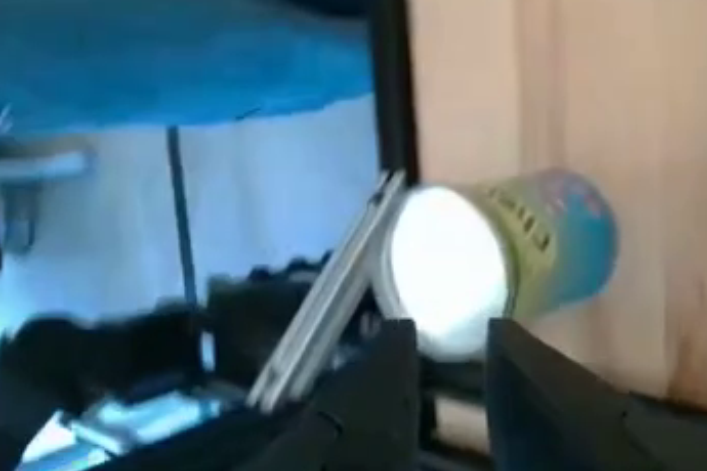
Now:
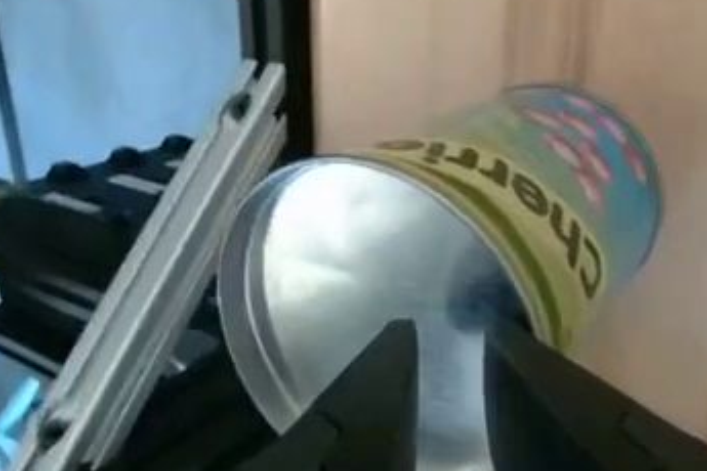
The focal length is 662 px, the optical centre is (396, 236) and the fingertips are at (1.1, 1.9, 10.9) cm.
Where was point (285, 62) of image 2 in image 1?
[405, 168]
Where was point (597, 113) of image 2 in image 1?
[569, 179]
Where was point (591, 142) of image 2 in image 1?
[559, 192]
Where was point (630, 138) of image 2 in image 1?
[589, 191]
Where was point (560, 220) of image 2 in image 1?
[531, 224]
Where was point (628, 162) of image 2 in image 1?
[579, 196]
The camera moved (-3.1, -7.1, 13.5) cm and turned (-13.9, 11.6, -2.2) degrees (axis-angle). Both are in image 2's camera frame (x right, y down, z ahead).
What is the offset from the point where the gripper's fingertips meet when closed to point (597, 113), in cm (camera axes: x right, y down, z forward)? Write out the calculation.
Match in image 1: (569, 179)
Lens distortion: small
With the camera's turn undone = (569, 179) rotated by (13.9, -11.6, 2.2) degrees = (441, 19)
Parallax in x = 441 - 597 = -156 px
Pixels from centre = 441 - 396 = 45 px
Depth = (focal length * move right - pixels from centre * move ahead) / parallax = (662 * (-3.1) - 45 * 13.5) / (-156) = (-2052.2 - 607.5) / (-156) = -2659.7 / (-156) = 17.0 cm
Right of the camera = (x - centre x) * depth / focal length = (597 - 396) * 17.0 / 662 = 5.2 cm
Down from the camera = (y - centre y) * depth / focal length = (113 - 236) * 17.0 / 662 = -3.2 cm
Offset = (right, down, depth) - fingertips = (5.2, -3.2, 17.0) - (1.1, 1.9, 10.9) = (4.1, -5.1, 6.1) cm
Between the fingers? no
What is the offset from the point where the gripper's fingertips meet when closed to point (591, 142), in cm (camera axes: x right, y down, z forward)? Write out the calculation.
Match in image 1: (559, 192)
Lens distortion: small
With the camera's turn undone = (559, 192) rotated by (13.9, -11.6, 2.2) degrees = (430, 32)
Parallax in x = 430 - 591 = -161 px
Pixels from centre = 430 - 396 = 34 px
Depth = (focal length * move right - pixels from centre * move ahead) / parallax = (662 * (-3.1) - 34 * 13.5) / (-161) = (-2052.2 - 459) / (-161) = -2511.2 / (-161) = 15.6 cm
Right of the camera = (x - centre x) * depth / focal length = (591 - 396) * 15.6 / 662 = 4.6 cm
Down from the camera = (y - centre y) * depth / focal length = (142 - 236) * 15.6 / 662 = -2.2 cm
Offset = (right, down, depth) - fingertips = (4.6, -2.2, 15.6) - (1.1, 1.9, 10.9) = (3.5, -4.1, 4.7) cm
Between the fingers? no
